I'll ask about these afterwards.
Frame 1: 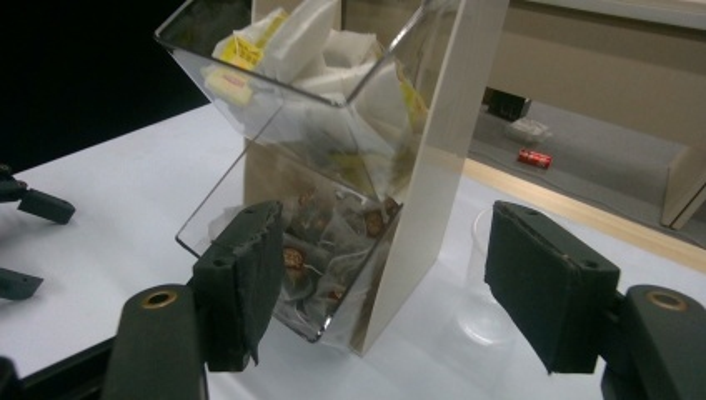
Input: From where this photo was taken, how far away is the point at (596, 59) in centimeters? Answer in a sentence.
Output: Seen from the camera, the point at (596, 59) lies at a depth of 124.8 cm.
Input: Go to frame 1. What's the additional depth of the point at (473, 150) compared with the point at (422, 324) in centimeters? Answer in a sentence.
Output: The depth offset of the point at (473, 150) relative to the point at (422, 324) is 144.0 cm.
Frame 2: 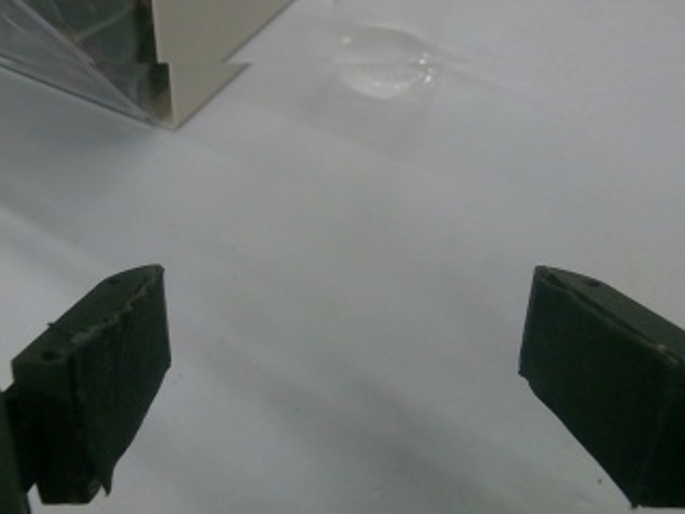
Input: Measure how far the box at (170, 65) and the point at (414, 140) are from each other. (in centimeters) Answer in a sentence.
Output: The segment joining the box at (170, 65) and the point at (414, 140) has a length of 10.3 cm.
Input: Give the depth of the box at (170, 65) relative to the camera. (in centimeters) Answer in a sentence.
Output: Along the camera's viewing axis, the box at (170, 65) is 17.6 cm out.
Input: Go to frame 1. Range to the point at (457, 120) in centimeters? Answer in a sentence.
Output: The point at (457, 120) has a depth from the camera of 21.8 cm.
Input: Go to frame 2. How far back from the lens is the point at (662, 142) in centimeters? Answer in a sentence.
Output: The camera is separated from the point at (662, 142) by 21.1 cm.
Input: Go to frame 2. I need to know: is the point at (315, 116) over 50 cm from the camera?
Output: No.
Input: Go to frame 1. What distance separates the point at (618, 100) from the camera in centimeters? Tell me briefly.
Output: The point at (618, 100) is at a depth of 127.8 cm.
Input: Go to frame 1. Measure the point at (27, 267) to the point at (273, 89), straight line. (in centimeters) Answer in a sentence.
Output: distance from the point at (27, 267) to the point at (273, 89) is roughly 32.2 cm
